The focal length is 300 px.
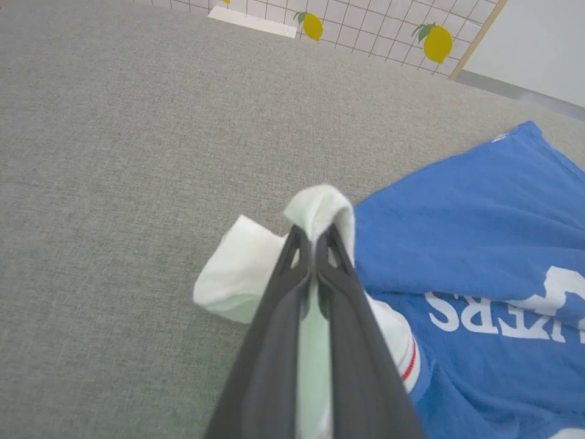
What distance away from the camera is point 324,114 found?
0.250m

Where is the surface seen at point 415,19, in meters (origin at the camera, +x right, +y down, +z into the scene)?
(0.307, -0.501, 0.702)

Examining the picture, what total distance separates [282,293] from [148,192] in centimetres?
14.2

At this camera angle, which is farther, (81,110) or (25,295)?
(81,110)

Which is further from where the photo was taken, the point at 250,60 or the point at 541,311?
the point at 250,60

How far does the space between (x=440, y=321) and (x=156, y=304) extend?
157 mm

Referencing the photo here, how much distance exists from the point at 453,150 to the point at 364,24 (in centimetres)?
64.1

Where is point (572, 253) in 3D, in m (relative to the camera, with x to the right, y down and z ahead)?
(0.194, 0.024, 0.193)

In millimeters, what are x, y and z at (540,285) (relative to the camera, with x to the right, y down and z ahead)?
(152, 40, 173)

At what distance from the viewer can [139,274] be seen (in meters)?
0.159

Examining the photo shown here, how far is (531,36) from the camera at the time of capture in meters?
0.844

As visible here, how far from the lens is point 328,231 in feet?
0.307

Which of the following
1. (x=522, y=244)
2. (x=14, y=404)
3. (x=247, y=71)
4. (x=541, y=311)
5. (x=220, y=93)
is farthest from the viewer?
(x=247, y=71)

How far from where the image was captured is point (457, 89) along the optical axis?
336 millimetres

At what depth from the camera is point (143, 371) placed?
140mm

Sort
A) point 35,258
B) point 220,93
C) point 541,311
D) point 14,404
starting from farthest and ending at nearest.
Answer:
point 220,93
point 541,311
point 35,258
point 14,404

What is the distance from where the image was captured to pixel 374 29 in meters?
0.735

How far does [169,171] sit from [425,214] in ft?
0.580

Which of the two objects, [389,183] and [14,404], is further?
[389,183]

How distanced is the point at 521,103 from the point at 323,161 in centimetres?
32.5

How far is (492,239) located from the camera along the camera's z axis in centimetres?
20.5

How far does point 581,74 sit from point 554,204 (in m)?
1.129

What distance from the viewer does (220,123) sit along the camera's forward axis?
0.222m
